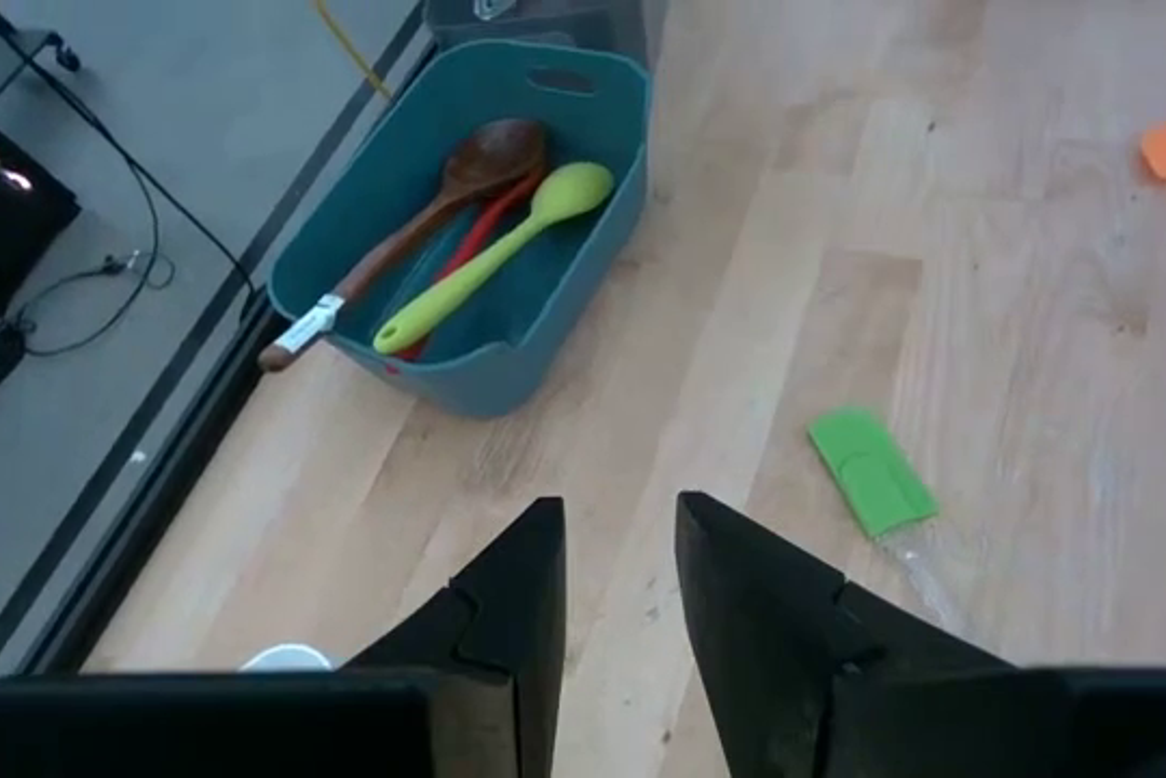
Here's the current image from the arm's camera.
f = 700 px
**To correct an aim that landed on the green spoon at pixel x=577, y=184 when the green blade was the target, which way in the image should it move, right or left?**
right

**For someone standing across from the camera and looking straight back at it, is the green blade to the left or right of the green spoon at pixel x=577, y=184?**
left

**If the items were numbered upward starting from the bottom of the picture, which of the wooden spoon at pixel x=502, y=152 or the green blade gets the larger number?**
the wooden spoon

